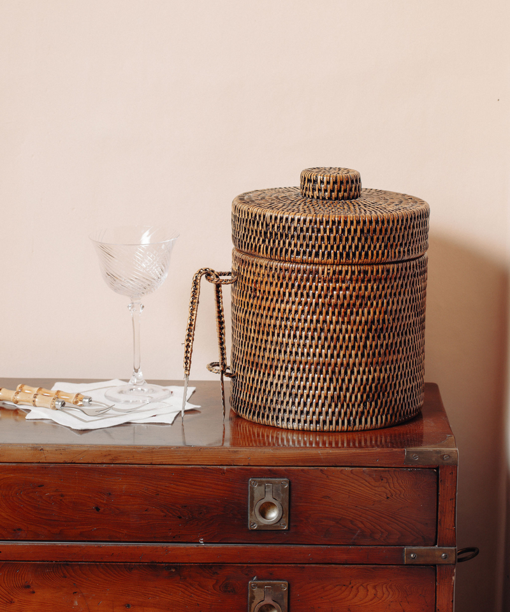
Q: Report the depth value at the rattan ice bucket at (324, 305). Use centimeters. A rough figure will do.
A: Maybe 100 centimeters.
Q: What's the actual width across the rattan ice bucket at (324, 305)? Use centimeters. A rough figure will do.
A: Maybe 22 centimeters.
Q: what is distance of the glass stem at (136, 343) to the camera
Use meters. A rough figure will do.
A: It's roughly 1.11 meters from the lens.
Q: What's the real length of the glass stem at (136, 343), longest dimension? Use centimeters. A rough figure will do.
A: 9 centimeters or so.
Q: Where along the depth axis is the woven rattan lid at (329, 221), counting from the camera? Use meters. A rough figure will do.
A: 0.98 meters.
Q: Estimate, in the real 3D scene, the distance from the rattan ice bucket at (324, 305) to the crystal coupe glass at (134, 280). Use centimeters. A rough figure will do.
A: It's about 20 centimeters.
